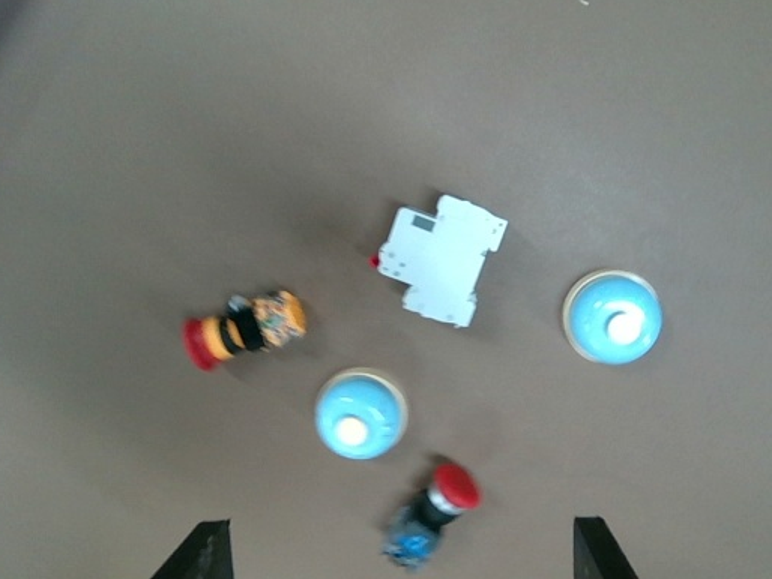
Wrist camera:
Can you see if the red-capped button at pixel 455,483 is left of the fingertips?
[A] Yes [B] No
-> [B] No
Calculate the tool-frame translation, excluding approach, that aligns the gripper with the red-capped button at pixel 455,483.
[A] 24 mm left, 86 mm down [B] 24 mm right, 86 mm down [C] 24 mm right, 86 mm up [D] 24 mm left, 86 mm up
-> [B] 24 mm right, 86 mm down
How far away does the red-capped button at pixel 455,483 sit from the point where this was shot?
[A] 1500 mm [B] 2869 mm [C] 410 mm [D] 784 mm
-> [C] 410 mm
